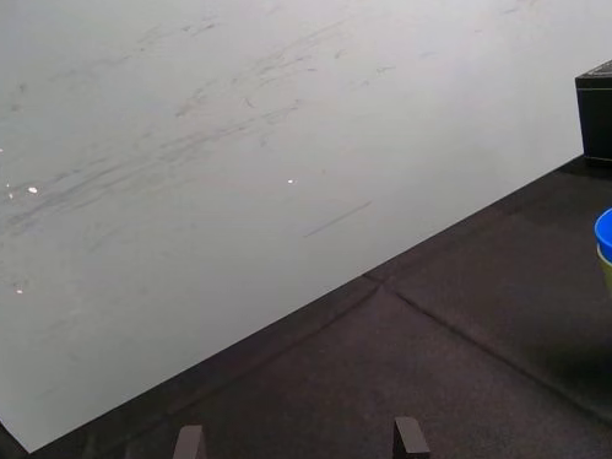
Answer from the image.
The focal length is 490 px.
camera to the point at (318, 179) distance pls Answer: Around 738 mm
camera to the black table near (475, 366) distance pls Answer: Around 352 mm
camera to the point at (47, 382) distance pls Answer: Around 655 mm
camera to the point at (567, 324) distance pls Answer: Around 342 mm
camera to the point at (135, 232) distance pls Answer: Around 655 mm
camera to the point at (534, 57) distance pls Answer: Around 834 mm
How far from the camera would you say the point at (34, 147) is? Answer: Around 589 mm
